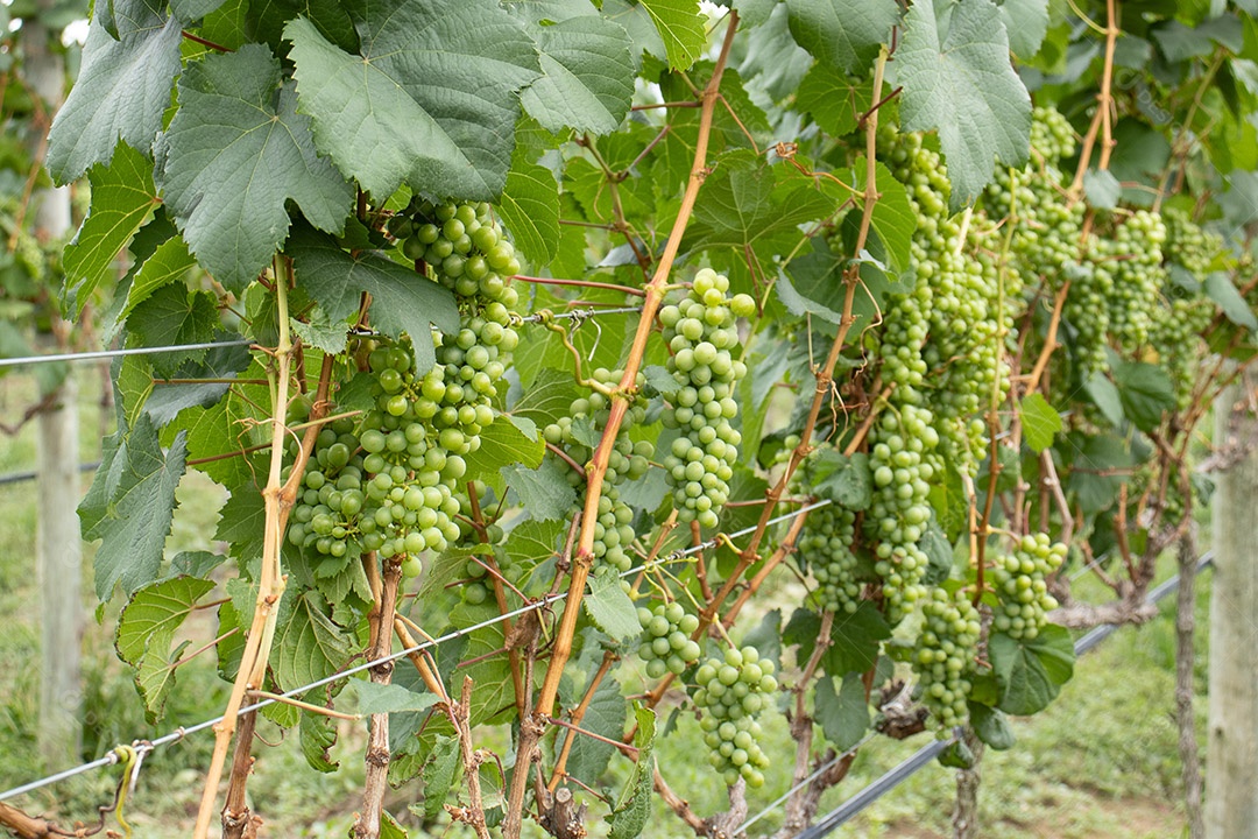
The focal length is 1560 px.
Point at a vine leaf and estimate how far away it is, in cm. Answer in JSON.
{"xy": [245, 164], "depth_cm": 78.5}
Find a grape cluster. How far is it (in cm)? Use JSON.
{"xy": [412, 408], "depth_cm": 84.1}
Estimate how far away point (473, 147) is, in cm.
78.5
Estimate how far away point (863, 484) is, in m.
1.21
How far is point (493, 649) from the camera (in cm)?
99.1
